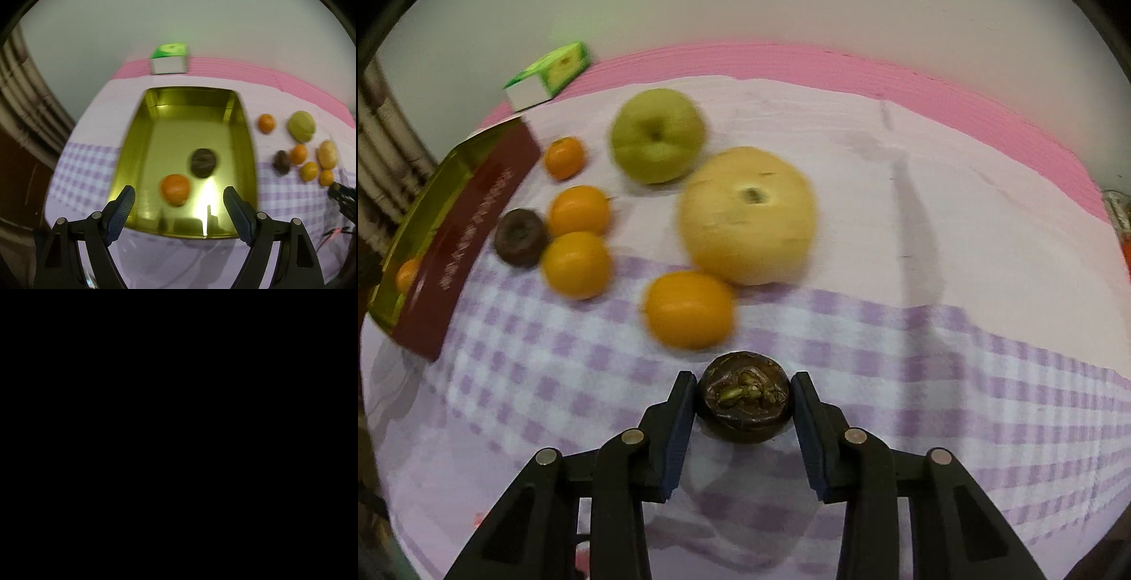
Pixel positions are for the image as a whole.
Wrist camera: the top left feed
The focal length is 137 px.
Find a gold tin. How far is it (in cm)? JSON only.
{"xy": [133, 142], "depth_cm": 20.4}
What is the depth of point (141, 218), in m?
0.171
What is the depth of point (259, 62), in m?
0.354
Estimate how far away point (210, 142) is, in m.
0.224
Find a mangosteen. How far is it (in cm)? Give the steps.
Position in the image: (204, 162)
Endpoints: (189, 163), (217, 163)
Size in the image = 217 - 189 = 28 px
Actual size: about 3.9 cm
Distance = focal length * actual size / size in the image = 137 * 3.9 / 28 = 19.1 cm
